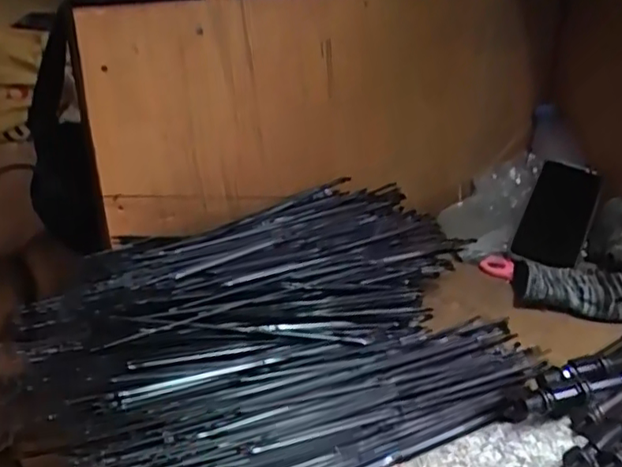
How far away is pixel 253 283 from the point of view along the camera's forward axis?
1.787ft

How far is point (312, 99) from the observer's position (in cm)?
66.3

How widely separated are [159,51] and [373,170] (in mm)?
281

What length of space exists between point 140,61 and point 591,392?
1.494ft

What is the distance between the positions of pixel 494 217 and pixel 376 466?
44.0cm

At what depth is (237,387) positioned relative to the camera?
0.476 meters

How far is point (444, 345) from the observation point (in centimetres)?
50.7

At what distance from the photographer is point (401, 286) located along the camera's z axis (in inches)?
22.70

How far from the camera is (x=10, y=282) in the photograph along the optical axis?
38.44 inches

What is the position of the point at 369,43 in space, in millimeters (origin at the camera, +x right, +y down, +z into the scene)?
(59, -194, 636)

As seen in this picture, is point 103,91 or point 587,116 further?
point 587,116

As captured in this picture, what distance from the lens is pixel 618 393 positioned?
1.481 ft

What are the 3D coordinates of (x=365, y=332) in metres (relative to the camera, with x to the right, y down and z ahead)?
(0.047, 0.086, 0.538)

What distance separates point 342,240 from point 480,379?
0.620 feet

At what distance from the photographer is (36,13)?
1.023m

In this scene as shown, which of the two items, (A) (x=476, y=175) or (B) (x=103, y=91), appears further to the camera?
(A) (x=476, y=175)

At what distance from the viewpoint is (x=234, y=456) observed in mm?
410

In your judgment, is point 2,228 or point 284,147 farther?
point 2,228

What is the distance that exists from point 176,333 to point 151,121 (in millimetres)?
228

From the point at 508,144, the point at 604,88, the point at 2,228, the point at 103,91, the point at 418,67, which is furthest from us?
the point at 2,228

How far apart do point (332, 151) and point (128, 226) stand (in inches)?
9.35

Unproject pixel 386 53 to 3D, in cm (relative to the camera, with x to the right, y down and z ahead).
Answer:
(7.9, -18.8, 64.7)

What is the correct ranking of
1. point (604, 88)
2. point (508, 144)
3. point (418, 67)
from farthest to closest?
point (508, 144) → point (604, 88) → point (418, 67)
